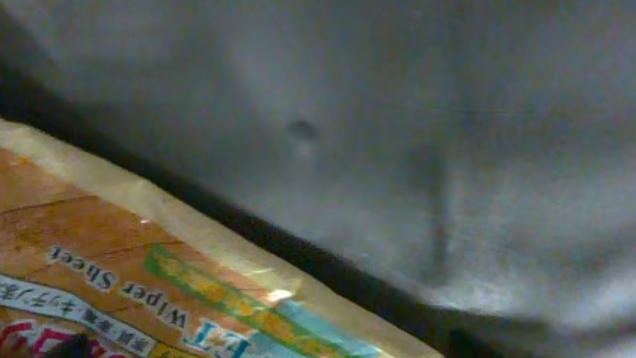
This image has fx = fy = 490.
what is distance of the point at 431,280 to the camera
10.6 centimeters, roughly.

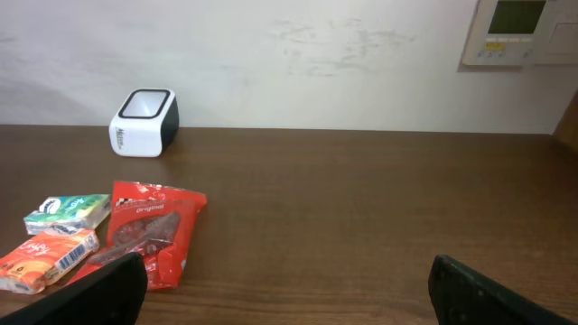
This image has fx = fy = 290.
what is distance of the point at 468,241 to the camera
34.5 centimeters, roughly.

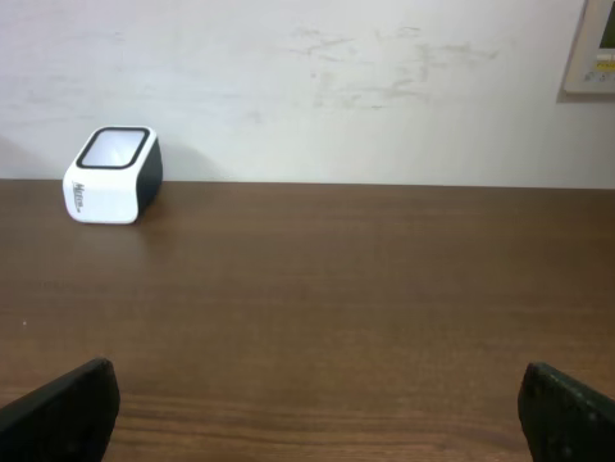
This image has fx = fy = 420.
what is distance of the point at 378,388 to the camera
30.3 centimeters, roughly.

